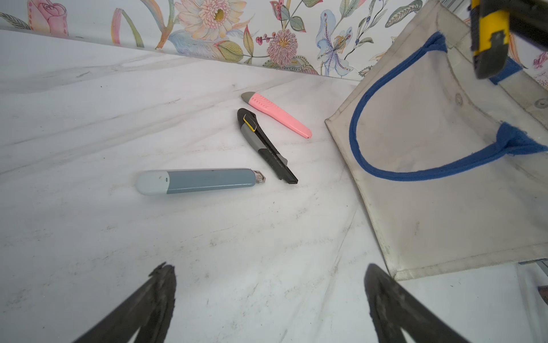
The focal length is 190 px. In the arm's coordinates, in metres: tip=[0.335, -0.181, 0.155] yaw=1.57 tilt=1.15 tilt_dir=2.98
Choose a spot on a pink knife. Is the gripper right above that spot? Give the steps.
Pink knife: pixel (252, 98)
Spot straight below the gripper: (224, 302)
Offset right in the picture ≈ 0.004 m
Offset up in the picture ≈ 0.312 m
Picture right, in the arm's axes = (cos(yaw), sin(yaw)) = (cos(1.57), sin(1.57)) = (0.001, 1.000)
Picture up, in the arm's axes = (-sin(yaw), cos(yaw)) = (-1.000, 0.001)
Move = offset right × picture right + offset up × picture up = 0.004 × (0.001, 1.000) + 0.312 × (-1.000, 0.001) = (-0.312, 0.004) m
Target = tip + move = (0.335, -0.181) + (-0.312, 0.004) = (0.023, -0.177) m
Length of the move = √((-0.312)² + 0.004²) = 0.312 m
Lined up (within 0.02 m)? 0.312 ≥ 0.02, so no
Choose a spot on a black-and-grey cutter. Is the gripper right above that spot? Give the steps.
Black-and-grey cutter: pixel (250, 127)
Spot straight below the gripper: (224, 302)
Offset right in the picture ≈ 0.005 m
Offset up in the picture ≈ 0.227 m
Picture right, in the arm's axes = (cos(yaw), sin(yaw)) = (cos(1.57), sin(1.57)) = (0.001, 1.000)
Picture up, in the arm's axes = (-sin(yaw), cos(yaw)) = (-1.000, 0.001)
Move = offset right × picture right + offset up × picture up = 0.005 × (0.001, 1.000) + 0.227 × (-1.000, 0.001) = (-0.227, 0.005) m
Target = tip + move = (0.335, -0.181) + (-0.227, 0.005) = (0.108, -0.176) m
Length of the move = √((-0.227)² + 0.005²) = 0.227 m
Lined up (within 0.02 m)? 0.227 ≥ 0.02, so no
